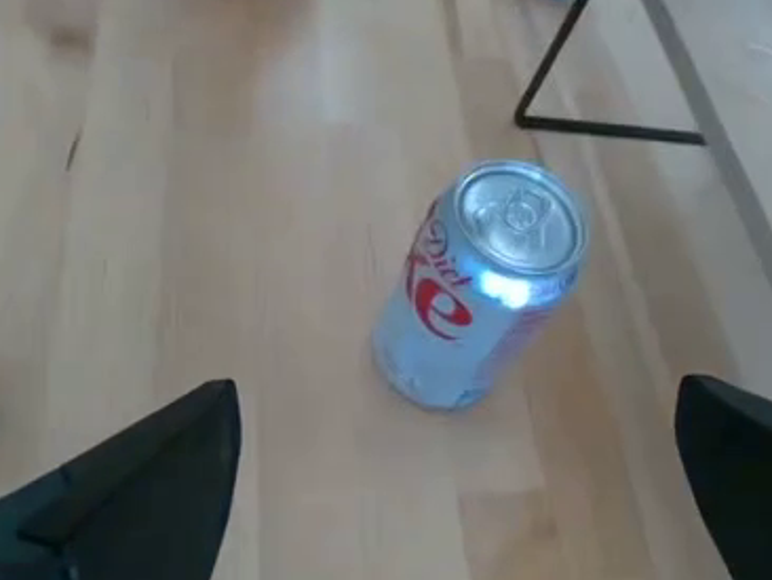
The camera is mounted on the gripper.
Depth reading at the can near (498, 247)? Approximately 25.2 cm
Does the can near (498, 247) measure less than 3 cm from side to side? No
